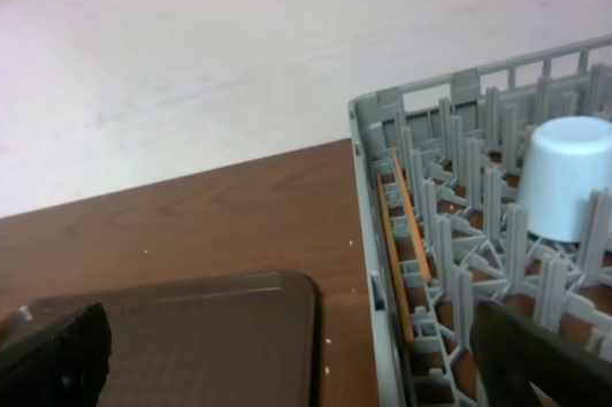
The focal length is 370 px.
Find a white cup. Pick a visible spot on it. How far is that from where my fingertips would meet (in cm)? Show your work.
Where the fingertips would meet: pixel (281, 335), depth ≈ 9.5 cm
White cup: pixel (573, 163), depth ≈ 27.6 cm
Ahead = object depth − fingertip depth = 27.6 − 9.5 = 18.1 cm
Right of the fingertips ≈ 21.8 cm
Down from the fingertips ≈ -6.1 cm
Straight-line distance = √(ahead² + right² + down²) = √(18.1² + 21.8² + (-6.1)²) = 29.0 cm
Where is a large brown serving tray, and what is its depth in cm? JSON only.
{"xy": [212, 336], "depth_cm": 36.9}
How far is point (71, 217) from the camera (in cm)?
68.9
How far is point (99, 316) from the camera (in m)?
0.092
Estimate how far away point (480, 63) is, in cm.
52.9
